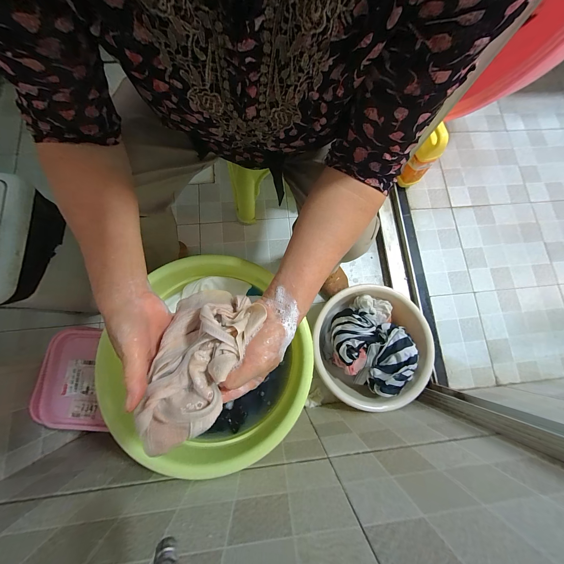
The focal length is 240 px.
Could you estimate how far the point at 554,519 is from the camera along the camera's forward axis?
9.76 inches

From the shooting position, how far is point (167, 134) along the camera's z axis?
1.266ft

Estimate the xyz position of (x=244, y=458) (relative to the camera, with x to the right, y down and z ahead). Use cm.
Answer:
(-5.9, 27.6, 37.3)

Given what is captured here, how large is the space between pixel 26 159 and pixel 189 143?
85.4cm

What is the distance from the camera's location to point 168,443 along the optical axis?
8.88 inches

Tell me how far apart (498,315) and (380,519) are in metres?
0.763

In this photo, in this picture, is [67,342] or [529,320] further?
[529,320]

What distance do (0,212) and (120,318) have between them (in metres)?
0.398

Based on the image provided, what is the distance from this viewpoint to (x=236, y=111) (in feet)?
0.858

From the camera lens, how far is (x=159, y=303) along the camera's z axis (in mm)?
298

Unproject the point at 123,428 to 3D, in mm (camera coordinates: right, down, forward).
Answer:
(-246, 227, 370)

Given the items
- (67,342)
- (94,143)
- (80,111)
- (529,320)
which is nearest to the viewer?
(80,111)

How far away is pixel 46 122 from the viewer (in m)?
0.247

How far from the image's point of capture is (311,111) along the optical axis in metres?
0.251

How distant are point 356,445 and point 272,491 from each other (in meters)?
0.185

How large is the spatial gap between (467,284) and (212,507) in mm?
874

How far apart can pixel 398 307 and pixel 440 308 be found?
183 mm

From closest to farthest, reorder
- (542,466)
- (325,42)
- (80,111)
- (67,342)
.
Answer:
(325,42), (80,111), (542,466), (67,342)

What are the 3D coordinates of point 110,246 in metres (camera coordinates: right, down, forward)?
(-0.198, -0.042, 0.276)

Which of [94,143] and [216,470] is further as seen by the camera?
[216,470]

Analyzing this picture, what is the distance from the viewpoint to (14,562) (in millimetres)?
262

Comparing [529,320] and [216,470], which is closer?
[216,470]

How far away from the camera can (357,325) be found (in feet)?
2.071
